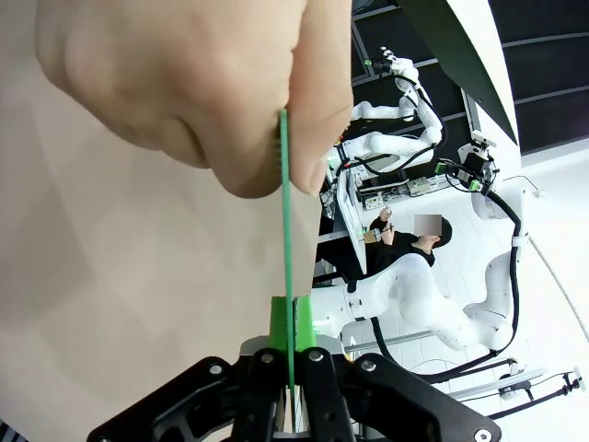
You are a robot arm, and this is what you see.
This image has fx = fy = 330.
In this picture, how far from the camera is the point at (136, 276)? 25.1 cm
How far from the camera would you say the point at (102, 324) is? 20.4 cm
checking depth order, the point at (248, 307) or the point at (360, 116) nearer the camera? the point at (248, 307)
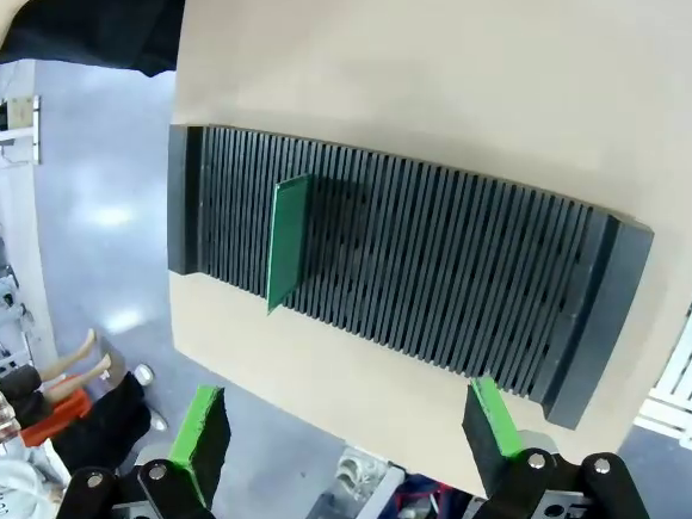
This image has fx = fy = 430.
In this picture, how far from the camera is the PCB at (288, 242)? 40.4 cm
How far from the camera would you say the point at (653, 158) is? 27.7 cm
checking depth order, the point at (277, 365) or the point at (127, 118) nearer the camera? the point at (277, 365)
